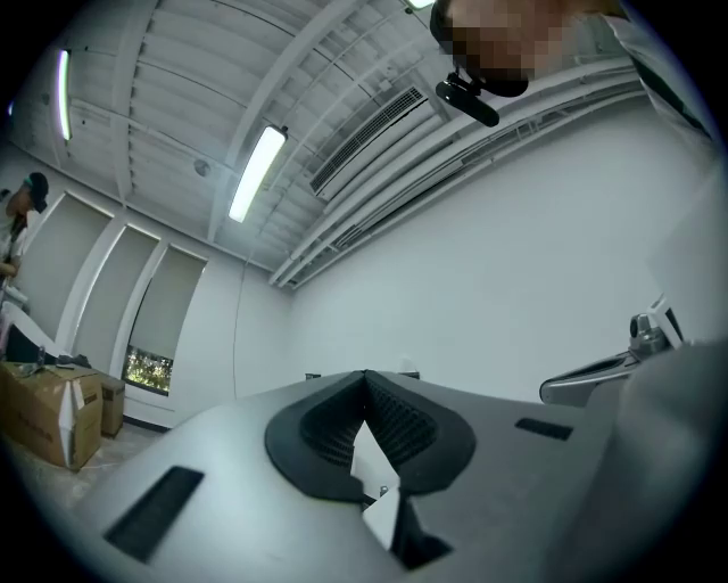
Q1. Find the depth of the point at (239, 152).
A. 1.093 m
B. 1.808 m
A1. A. 1.093 m

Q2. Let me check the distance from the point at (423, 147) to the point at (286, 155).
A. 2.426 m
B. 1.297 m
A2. B. 1.297 m

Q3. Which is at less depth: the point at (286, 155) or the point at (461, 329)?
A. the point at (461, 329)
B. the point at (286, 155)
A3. A. the point at (461, 329)

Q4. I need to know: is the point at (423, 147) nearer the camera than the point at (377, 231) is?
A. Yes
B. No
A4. A. Yes

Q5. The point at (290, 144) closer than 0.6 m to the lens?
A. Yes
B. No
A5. B. No

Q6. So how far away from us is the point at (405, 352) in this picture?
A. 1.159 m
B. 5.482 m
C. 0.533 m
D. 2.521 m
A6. A. 1.159 m

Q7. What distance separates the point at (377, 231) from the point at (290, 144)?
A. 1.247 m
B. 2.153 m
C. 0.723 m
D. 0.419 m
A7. A. 1.247 m

